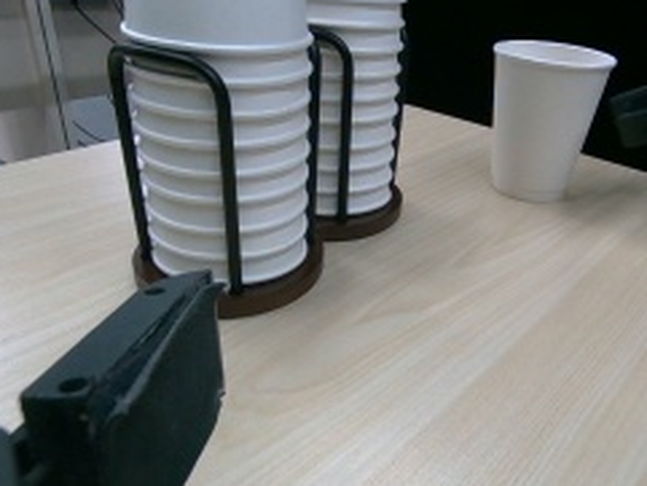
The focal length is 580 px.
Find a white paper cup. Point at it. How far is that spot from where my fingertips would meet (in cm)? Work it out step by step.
Where the fingertips would meet: at (452, 291), depth ~ 11.2 cm
White paper cup: at (551, 76), depth ~ 40.1 cm
Ahead = object depth - fingertip depth = 40.1 - 11.2 = 28.9 cm
Right of the fingertips ~ 9.6 cm
Down from the fingertips ~ -13.1 cm
Straight-line distance = sqrt(ahead**2 + right**2 + down**2) = sqrt(28.9**2 + 9.6**2 + (-13.1)**2) = 33.2 cm
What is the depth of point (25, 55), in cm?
148.0
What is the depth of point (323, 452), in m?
0.229
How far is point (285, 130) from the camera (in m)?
0.279
